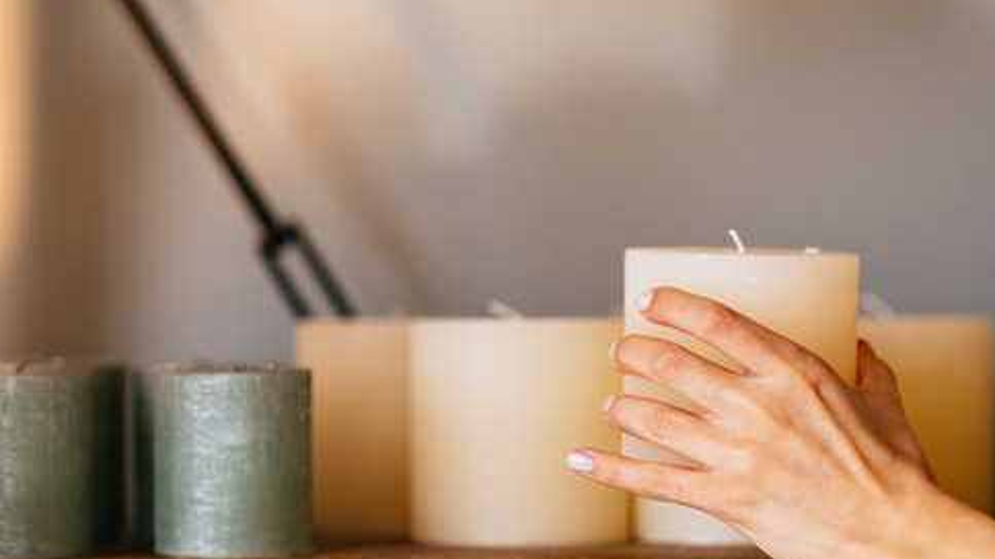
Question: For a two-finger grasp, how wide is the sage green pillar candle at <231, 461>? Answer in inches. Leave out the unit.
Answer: 2.6

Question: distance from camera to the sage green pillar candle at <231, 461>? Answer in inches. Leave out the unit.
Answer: 37.0

